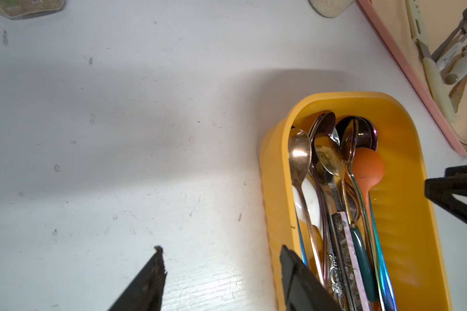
With respect to the gripper, is the box at (417, 219) located on the left or on the right? Answer in a sentence. Aligning the TCP with the box at (417, 219) requires a shift to the right.
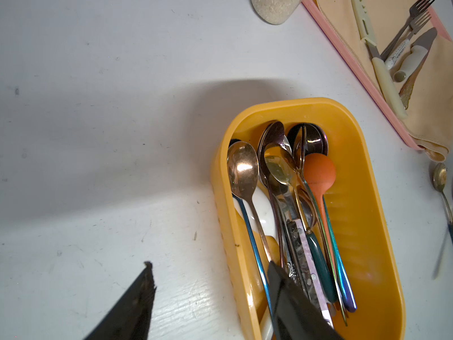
With respect to the gripper, is the yellow storage box at (358, 206) located on the left or on the right? Answer in a sentence. Aligning the TCP with the yellow storage box at (358, 206) requires a shift to the right.
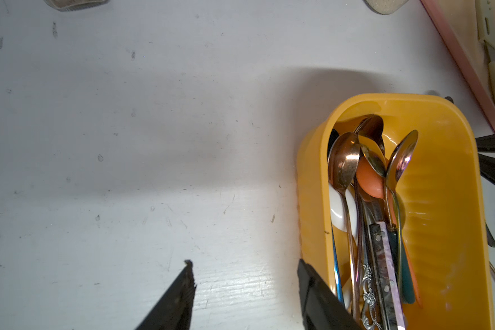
With respect to the gripper, is the box at (446, 181) located on the left or on the right? Answer in a sentence. Aligning the TCP with the box at (446, 181) requires a shift to the right.
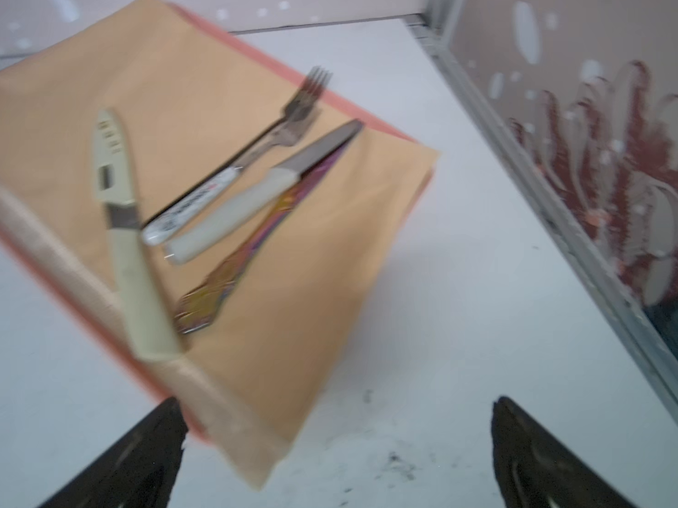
With respect to the gripper, is the fork at (297, 106) located on the left or on the right? Answer in a sentence. Aligning the TCP with the fork at (297, 106) requires a shift to the left.
